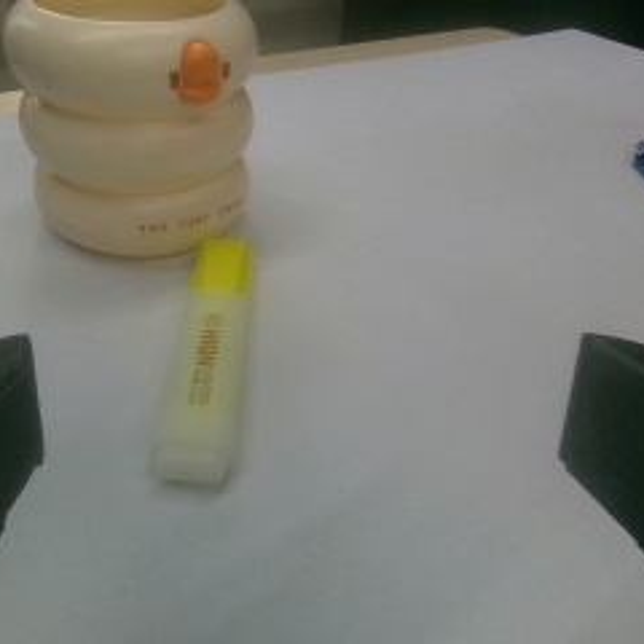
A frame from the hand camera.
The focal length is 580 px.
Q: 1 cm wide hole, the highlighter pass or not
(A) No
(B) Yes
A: (A)
